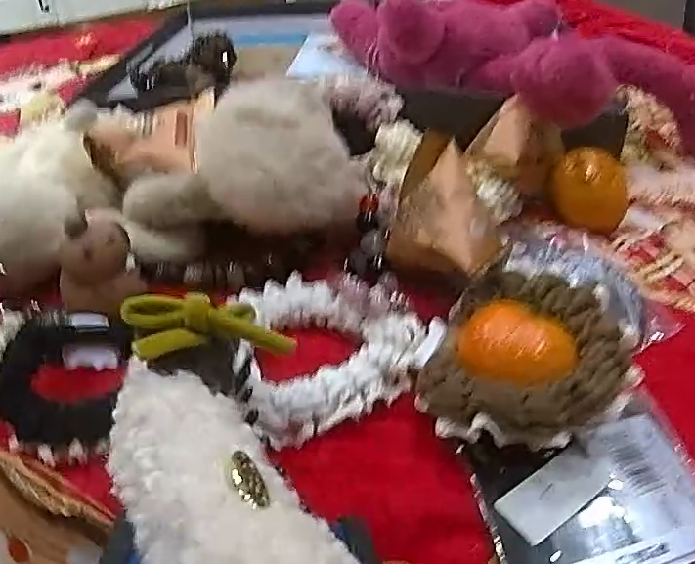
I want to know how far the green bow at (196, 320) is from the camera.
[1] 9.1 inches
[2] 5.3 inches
2
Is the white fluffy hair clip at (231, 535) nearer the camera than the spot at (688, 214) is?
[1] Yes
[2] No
1
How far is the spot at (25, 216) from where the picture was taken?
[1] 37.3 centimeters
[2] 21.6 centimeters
2
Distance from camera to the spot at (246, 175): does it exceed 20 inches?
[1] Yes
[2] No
2
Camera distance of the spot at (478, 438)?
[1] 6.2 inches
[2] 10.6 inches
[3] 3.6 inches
1
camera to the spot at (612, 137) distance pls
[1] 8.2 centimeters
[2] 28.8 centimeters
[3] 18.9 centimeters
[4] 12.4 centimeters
2
